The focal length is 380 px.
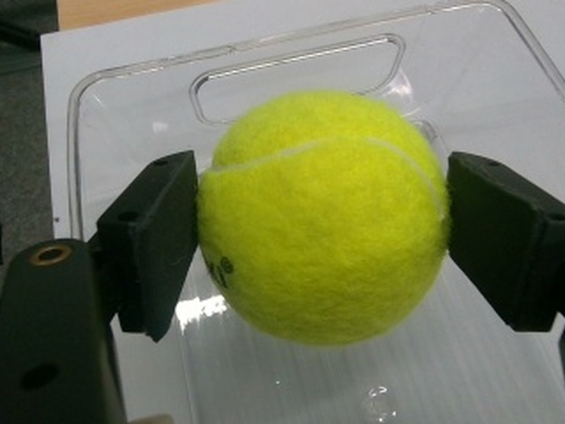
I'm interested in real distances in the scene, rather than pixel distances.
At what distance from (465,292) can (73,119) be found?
0.560 feet

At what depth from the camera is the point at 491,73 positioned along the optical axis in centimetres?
22.0

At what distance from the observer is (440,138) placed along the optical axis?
20.2 cm

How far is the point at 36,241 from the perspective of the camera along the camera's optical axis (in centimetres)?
90.3

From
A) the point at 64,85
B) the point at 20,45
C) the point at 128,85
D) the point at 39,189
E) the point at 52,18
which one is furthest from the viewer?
the point at 52,18

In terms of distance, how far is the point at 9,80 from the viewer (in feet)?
3.58

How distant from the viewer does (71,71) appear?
231 mm

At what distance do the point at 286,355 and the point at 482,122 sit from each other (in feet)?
0.53

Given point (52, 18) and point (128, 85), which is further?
point (52, 18)

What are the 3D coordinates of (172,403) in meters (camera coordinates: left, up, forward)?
(0.045, -0.078, 0.157)

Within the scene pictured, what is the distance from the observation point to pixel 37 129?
102.7cm

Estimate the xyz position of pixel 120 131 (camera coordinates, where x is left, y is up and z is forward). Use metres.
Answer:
(0.069, 0.035, 0.167)

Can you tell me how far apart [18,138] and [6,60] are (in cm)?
27.8

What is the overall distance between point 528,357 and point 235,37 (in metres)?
0.23

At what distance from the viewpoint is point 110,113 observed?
0.15m

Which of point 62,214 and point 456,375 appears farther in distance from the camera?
point 62,214

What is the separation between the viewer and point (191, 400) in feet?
0.51

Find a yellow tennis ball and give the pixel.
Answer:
(323, 216)
